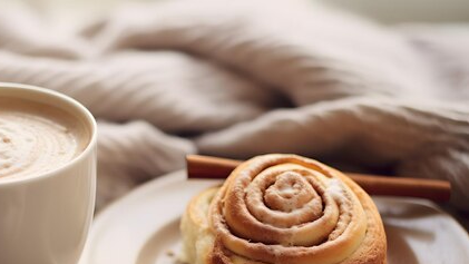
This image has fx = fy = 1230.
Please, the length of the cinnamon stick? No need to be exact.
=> Roughly 5 inches
